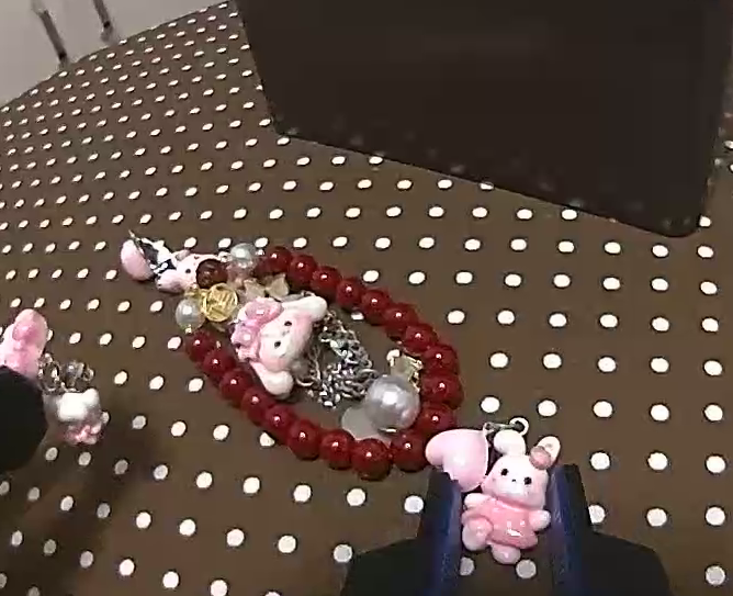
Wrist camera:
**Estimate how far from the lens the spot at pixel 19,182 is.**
about 25.2 centimetres

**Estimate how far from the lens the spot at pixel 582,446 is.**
about 13.1 centimetres

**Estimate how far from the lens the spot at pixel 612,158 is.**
about 15.6 centimetres

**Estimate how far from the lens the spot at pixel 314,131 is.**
about 21.5 centimetres

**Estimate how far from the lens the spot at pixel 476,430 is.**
about 13.8 centimetres

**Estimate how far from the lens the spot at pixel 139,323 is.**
about 18.2 centimetres

